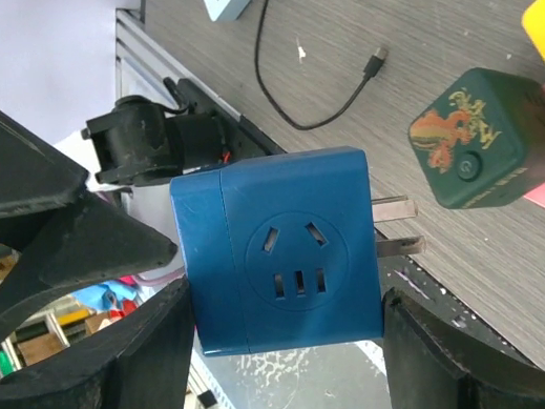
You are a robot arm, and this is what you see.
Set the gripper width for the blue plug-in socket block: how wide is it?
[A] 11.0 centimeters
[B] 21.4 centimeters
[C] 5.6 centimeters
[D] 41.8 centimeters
C
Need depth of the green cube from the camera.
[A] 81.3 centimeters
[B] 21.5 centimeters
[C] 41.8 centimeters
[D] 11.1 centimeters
B
